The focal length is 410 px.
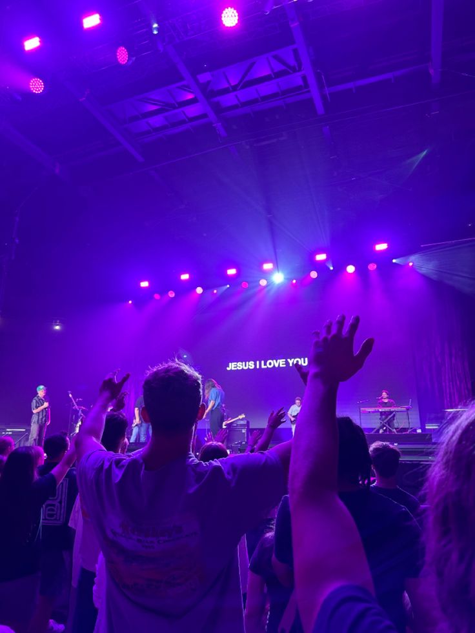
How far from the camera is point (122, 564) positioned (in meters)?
1.33

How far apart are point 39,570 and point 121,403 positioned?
157cm

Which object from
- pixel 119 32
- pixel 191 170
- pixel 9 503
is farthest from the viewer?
pixel 191 170

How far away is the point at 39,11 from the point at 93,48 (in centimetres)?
79

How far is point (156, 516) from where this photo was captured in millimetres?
1307

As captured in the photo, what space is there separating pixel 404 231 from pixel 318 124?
179 inches

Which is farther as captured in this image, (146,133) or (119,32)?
(146,133)

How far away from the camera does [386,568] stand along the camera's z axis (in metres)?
1.61

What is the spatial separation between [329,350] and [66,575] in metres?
3.37

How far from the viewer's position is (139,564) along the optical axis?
51.3 inches

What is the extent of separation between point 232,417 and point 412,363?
576 cm

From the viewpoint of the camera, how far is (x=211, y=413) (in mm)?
10719

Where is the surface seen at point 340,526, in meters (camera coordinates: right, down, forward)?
(0.15, 0.32, 0.62)

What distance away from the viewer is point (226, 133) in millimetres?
8133

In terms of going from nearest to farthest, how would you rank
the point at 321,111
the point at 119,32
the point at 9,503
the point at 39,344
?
1. the point at 9,503
2. the point at 119,32
3. the point at 321,111
4. the point at 39,344

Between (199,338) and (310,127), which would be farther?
(199,338)

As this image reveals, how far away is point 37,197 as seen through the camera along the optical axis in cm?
977

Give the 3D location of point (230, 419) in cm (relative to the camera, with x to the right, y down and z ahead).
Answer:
(-21, 315, 1260)

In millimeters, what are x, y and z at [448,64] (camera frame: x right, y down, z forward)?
(3443, -4100, 6727)

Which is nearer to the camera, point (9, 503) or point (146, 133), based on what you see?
point (9, 503)

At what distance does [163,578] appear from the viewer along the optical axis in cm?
128

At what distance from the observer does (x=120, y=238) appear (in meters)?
11.6

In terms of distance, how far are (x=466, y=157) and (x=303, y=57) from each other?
4364 millimetres
